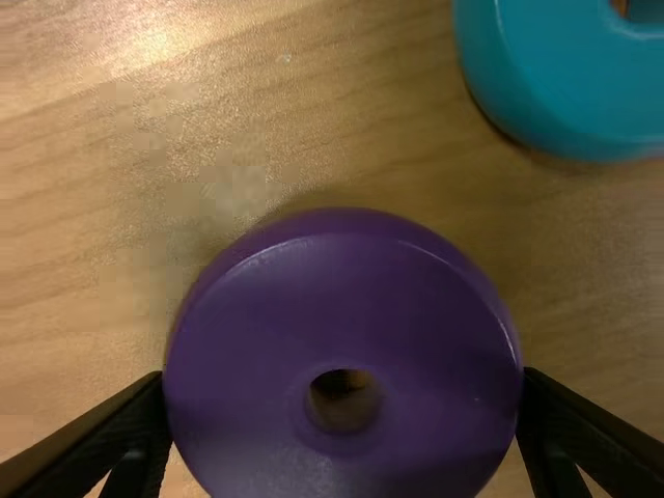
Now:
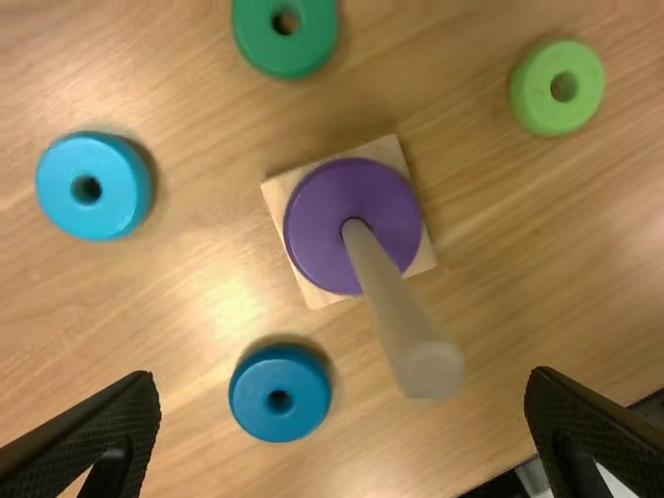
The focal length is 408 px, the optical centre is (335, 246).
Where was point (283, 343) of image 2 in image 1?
out of view
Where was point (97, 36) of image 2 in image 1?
out of view
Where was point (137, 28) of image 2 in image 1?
out of view
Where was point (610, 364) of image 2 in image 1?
out of view
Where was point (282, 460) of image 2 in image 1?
out of view
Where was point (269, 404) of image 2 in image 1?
out of view
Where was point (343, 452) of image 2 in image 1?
out of view
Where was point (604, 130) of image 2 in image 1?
out of view
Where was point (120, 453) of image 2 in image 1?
on the gripper
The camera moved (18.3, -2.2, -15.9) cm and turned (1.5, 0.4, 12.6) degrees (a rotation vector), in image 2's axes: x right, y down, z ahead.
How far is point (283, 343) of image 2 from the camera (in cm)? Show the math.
Match in image 1: out of view, so can't triangulate
Estimated depth ~ 27.5 cm
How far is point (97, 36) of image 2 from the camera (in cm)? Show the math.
Match in image 1: out of view, so can't triangulate
Estimated depth ~ 22.8 cm
